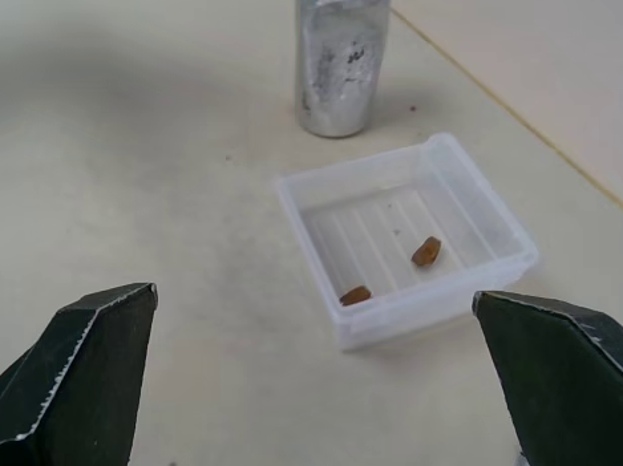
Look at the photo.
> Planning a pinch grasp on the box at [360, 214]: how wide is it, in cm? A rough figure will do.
11 cm, roughly.
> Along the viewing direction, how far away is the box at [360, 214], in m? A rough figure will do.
Maybe 0.30 m.
